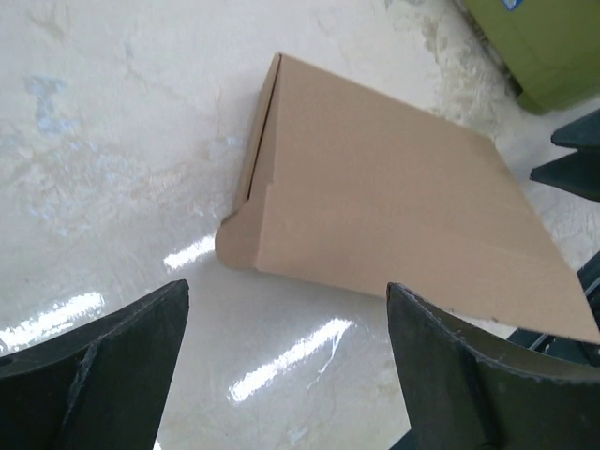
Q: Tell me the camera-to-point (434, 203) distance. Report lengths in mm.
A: Its depth is about 287 mm.
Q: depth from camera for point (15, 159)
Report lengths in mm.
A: The depth is 301 mm.
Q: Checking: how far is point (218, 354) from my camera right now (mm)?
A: Around 324 mm.
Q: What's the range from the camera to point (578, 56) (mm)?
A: 429 mm or so.
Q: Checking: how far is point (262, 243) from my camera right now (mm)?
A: It's about 197 mm away.
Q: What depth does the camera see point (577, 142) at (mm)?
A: The camera is 307 mm from point (577, 142).
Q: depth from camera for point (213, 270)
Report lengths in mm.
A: 338 mm or so.
